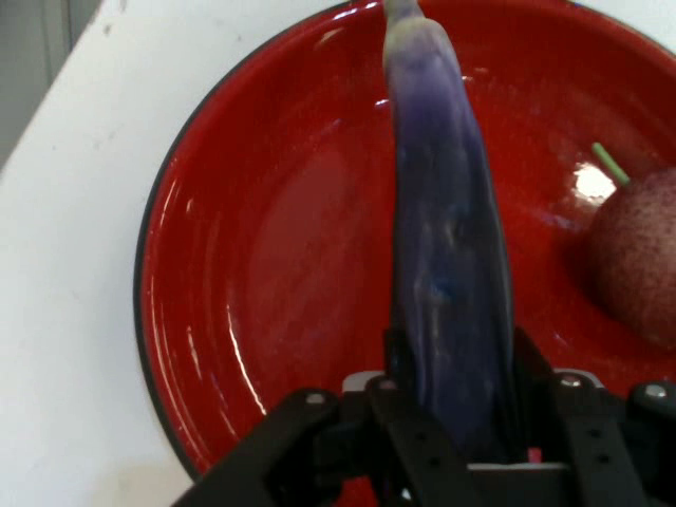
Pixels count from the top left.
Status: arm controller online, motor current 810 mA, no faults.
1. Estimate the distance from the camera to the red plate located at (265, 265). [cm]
around 26.5 cm
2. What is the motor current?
810 mA
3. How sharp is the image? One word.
Soft
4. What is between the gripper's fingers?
a purple eggplant
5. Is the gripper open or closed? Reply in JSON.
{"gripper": "open"}
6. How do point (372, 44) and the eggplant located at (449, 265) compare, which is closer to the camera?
the eggplant located at (449, 265)
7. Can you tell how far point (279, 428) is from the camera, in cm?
around 12.5 cm
